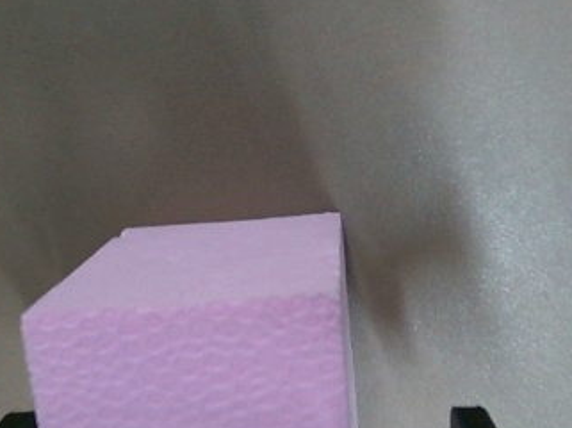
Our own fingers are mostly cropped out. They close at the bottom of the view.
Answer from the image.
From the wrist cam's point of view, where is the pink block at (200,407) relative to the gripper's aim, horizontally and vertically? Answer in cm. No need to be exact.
1 centimeter left, then 2 centimeters up
